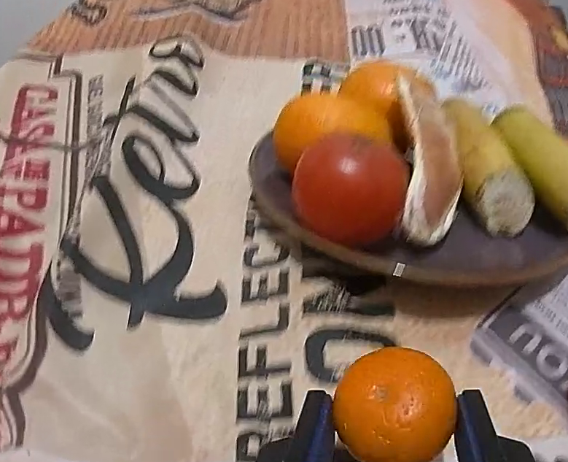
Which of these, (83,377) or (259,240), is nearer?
(83,377)

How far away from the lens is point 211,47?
370 mm

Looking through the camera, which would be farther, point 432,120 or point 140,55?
point 140,55

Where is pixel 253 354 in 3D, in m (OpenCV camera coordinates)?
(-0.014, 0.050, 0.181)

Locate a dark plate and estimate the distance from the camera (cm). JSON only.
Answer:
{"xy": [469, 254], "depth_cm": 20.4}

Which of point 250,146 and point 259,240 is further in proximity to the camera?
point 250,146

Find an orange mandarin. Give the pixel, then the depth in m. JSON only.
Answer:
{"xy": [394, 407], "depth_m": 0.100}

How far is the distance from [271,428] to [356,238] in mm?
82

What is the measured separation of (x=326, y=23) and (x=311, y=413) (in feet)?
1.343

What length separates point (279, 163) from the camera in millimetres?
238

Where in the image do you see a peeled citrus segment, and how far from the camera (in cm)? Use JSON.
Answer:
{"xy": [433, 170], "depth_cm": 20.6}

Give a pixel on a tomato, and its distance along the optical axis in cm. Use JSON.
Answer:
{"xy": [351, 188], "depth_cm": 17.3}

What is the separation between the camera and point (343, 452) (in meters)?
0.148

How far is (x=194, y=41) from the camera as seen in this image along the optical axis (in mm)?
358

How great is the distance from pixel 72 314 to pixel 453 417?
0.553 ft

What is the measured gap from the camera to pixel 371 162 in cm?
17.5

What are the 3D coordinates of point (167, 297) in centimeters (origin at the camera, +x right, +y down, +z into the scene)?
(-5.5, 2.9, 20.3)

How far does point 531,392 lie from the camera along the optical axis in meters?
0.157

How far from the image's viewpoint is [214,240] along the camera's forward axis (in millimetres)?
228

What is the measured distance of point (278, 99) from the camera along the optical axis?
33.6 centimetres

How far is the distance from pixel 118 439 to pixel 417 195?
0.535ft
